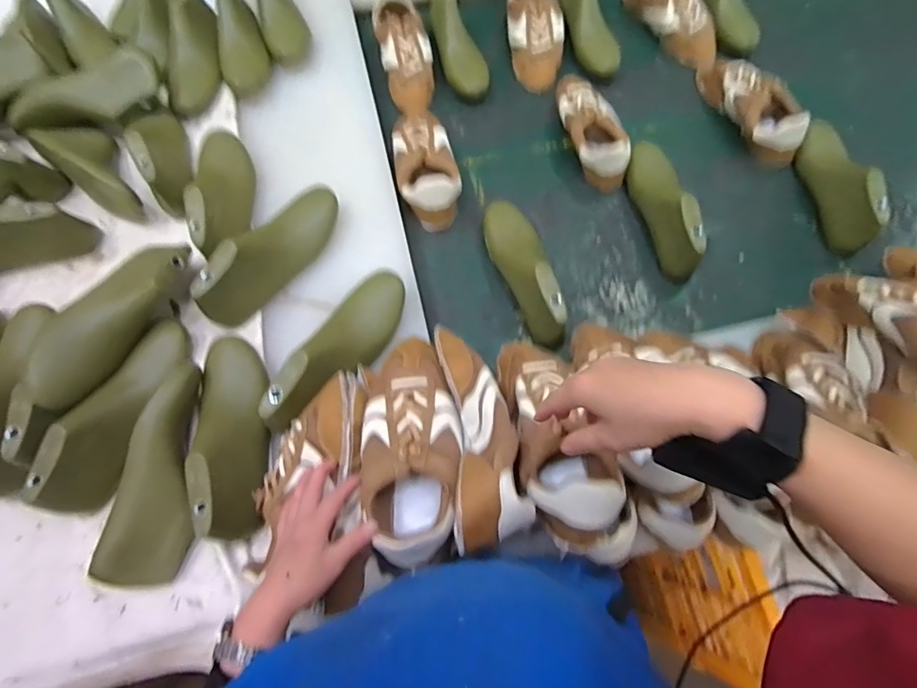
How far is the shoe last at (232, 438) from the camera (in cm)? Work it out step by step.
Endpoints: (239, 338), (217, 539)
Real size ≈ 24.2 cm
Size in the image = sqrt((239 - 217)^2 + (539 - 338)^2) = 202 px
Focal length ≈ 450 px
Distance = focal length * real size / size in the image = 450 * 24.2 / 202 = 53.9 cm
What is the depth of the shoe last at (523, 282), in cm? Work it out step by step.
Endpoints: (491, 202), (562, 341)
Real size ≈ 23.2 cm
Size in the image = sqrt((562 - 491)^2 + (341 - 202)^2) = 156 px
Distance = focal length * real size / size in the image = 450 * 23.2 / 156 = 66.9 cm
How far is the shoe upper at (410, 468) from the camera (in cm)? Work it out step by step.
Endpoints: (416, 338), (407, 571)
Real size ≈ 25.2 cm
Size in the image = sqrt((416 - 407)^2 + (571 - 338)^2) = 233 px
Distance = focal length * real size / size in the image = 450 * 25.2 / 233 = 48.7 cm
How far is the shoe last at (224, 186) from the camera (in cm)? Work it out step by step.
Endpoints: (225, 131), (206, 256)
Real size ≈ 18.8 cm
Size in the image = sqrt((225 - 206)^2 + (256 - 131)^2) = 126 px
Distance = focal length * real size / size in the image = 450 * 18.8 / 126 = 67.1 cm
